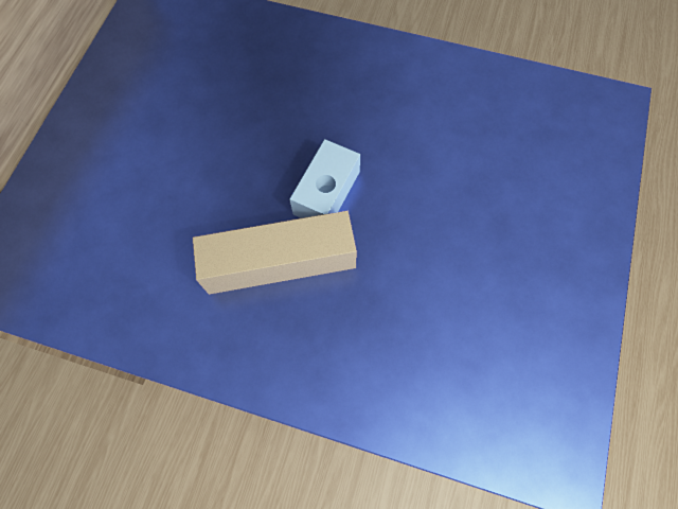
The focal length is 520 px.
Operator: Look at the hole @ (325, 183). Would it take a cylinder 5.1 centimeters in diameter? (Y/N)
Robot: N
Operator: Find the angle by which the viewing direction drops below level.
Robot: 69°
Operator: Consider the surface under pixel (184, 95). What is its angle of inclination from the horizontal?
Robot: 0°
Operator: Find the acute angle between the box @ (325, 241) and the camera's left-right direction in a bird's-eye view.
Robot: 10°
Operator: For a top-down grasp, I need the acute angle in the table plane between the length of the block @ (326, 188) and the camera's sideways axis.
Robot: 64°
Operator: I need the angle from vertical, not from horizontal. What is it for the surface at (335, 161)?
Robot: 90°
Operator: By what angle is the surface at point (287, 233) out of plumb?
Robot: 90°
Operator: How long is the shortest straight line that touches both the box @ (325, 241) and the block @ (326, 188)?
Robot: 0.6 centimeters
